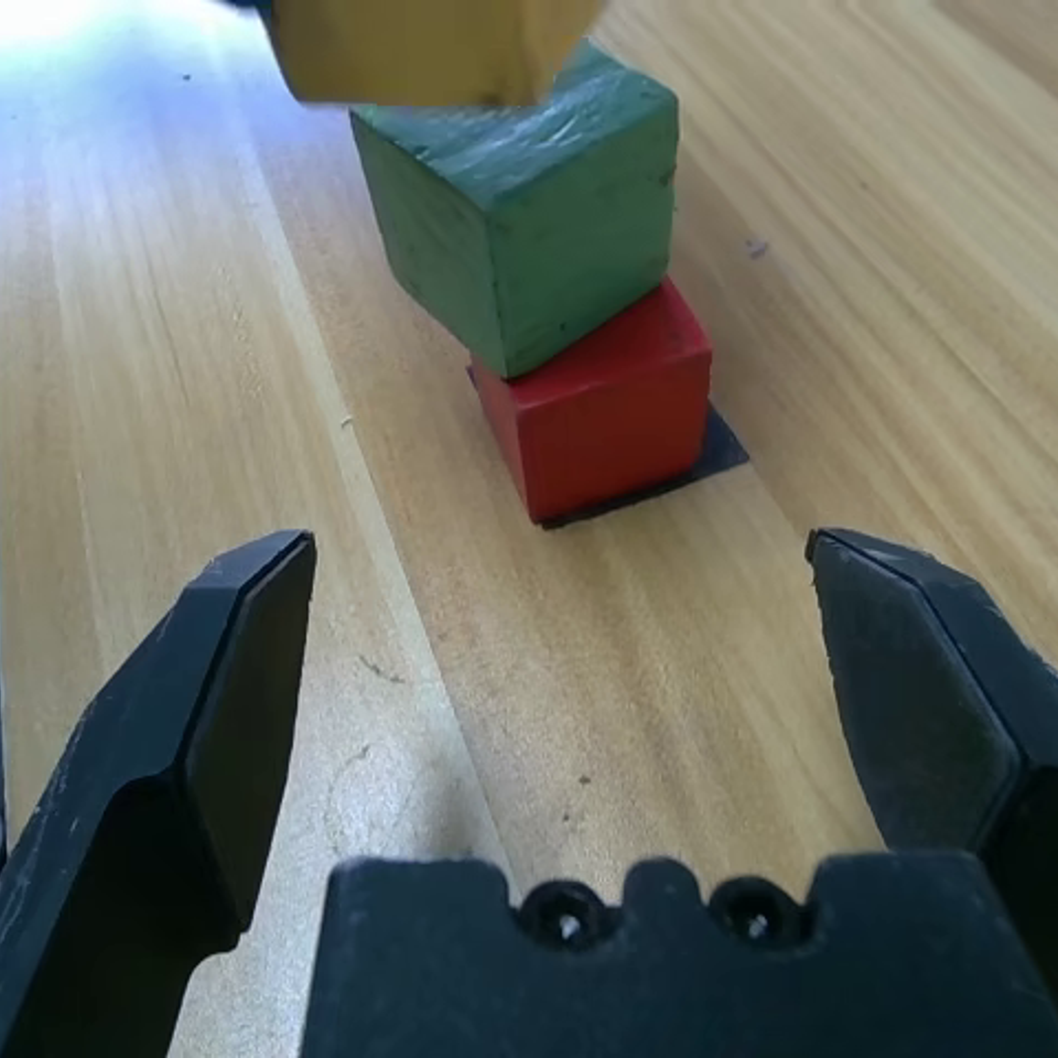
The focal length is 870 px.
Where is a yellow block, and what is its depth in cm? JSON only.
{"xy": [417, 42], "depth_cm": 11.1}
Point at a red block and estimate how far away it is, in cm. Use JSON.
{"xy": [598, 417], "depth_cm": 16.6}
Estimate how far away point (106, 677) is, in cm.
18.5
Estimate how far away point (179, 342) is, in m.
0.239
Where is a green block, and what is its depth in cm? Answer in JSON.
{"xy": [527, 210], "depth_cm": 13.3}
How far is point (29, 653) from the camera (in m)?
0.190
